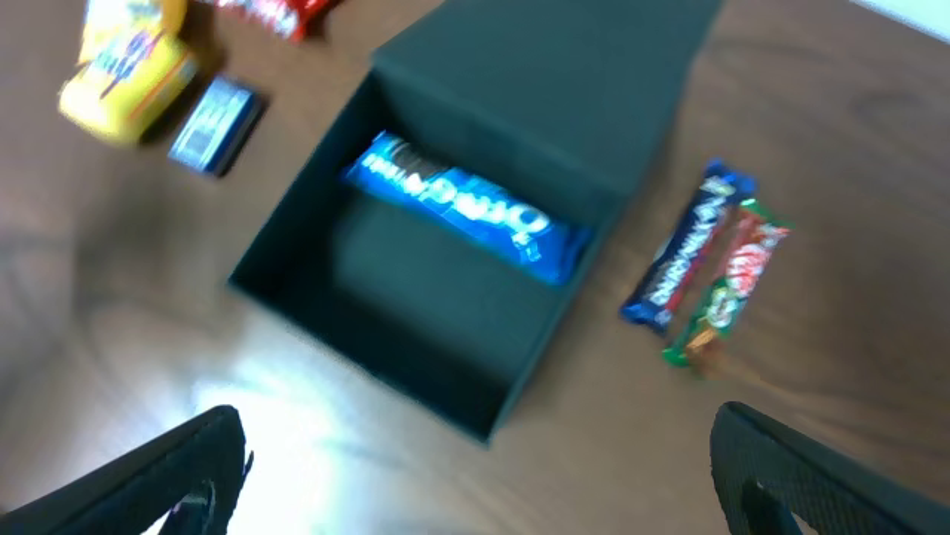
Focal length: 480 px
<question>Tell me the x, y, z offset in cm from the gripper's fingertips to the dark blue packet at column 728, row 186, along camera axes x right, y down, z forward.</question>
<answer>[19.8, -9.5, 27.3]</answer>
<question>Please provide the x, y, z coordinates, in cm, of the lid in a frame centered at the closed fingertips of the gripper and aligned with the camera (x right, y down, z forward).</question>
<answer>[7.3, -18.5, 27.2]</answer>
